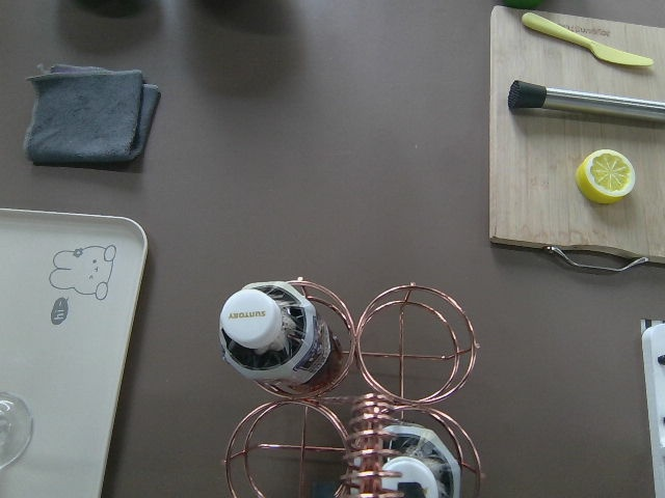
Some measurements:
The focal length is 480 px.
camera range to the spot at 337,405 (cm): 47.9
distance from the spot at 511,225 to the spot at 337,405 (cm): 27.1
depth at the spot at 308,473 (cm): 45.9
the spot at 236,390 depth estimate (cm): 47.9
